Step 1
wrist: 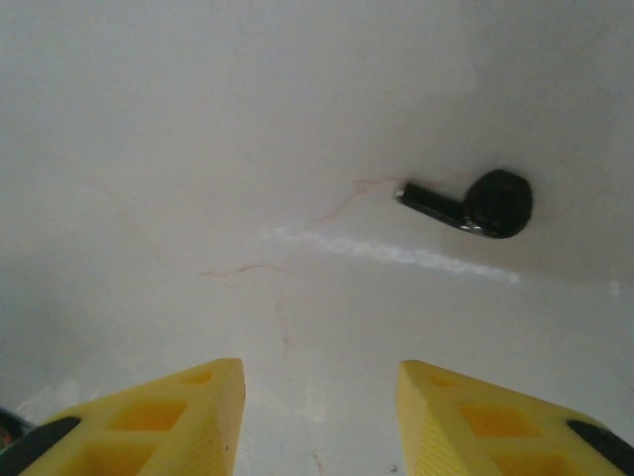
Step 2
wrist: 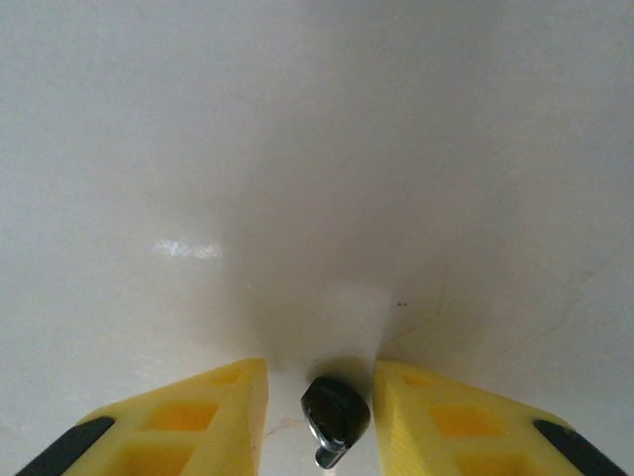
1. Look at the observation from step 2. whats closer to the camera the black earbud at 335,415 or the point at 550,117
point at 550,117
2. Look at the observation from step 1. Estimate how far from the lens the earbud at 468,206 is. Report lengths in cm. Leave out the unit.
9.8
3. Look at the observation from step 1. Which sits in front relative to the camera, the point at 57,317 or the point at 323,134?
point at 323,134
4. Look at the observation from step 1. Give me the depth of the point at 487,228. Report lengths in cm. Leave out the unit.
9.4
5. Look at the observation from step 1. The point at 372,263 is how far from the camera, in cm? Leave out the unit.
12.3
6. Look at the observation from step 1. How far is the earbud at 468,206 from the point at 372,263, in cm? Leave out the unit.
3.6
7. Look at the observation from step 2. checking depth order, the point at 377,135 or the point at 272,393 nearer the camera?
point at 377,135
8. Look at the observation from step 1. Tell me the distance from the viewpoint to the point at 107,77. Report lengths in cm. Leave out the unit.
13.2
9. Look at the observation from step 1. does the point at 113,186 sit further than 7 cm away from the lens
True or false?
True
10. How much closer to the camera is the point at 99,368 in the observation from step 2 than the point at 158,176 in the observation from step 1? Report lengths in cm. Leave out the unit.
3.5
